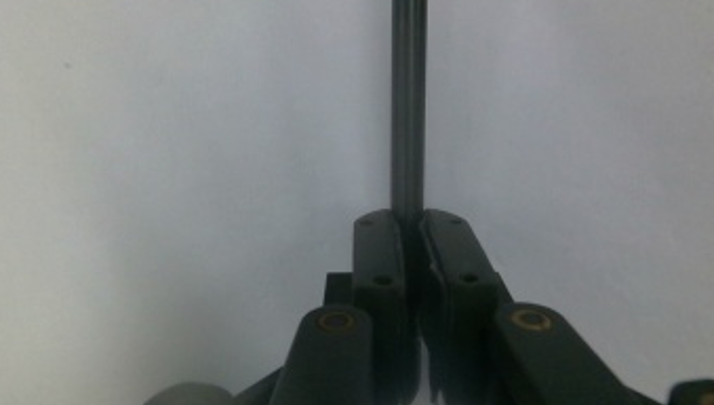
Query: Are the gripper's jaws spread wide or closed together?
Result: Closed together
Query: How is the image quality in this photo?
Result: The picture is dim and a bit soft, with grainy detail and dark shadows on the gripper.
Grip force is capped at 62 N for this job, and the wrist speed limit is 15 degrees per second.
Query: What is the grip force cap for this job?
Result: 62 N
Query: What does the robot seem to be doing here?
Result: Holding a thin dark rod
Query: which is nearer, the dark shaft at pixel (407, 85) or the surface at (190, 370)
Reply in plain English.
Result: Between the dark shaft at pixel (407, 85) and the surface at (190, 370), the one closer to the camera is the dark shaft at pixel (407, 85).
